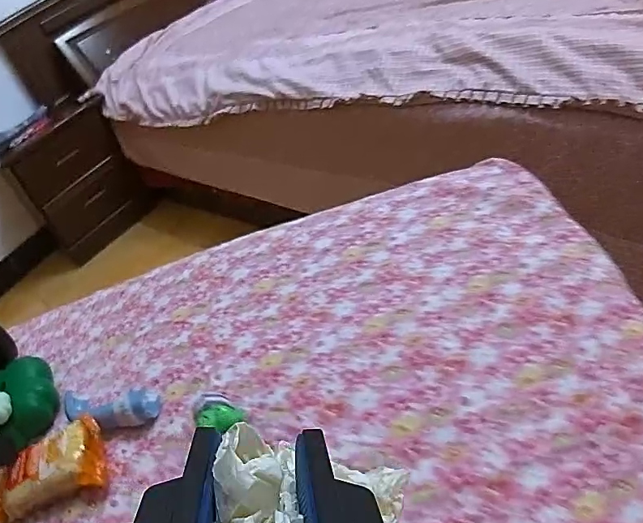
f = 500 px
Prompt: What depth would a depth sensor at the camera report for pixel (230,88), in mm? Use a full sentence.
Response: The z-distance from the camera to pixel (230,88) is 1164mm.

Prompt: Give me the range from the camera to pixel (67,182). [mm] Use a full sentence.
Response: Relative to the camera, pixel (67,182) sits at a depth of 1637mm.

Prompt: Length of the straight line joining pixel (230,88) and pixel (473,330), in mm? Use a full sentence.
Response: Measured in 3D, the distance from pixel (230,88) to pixel (473,330) is 1070mm.

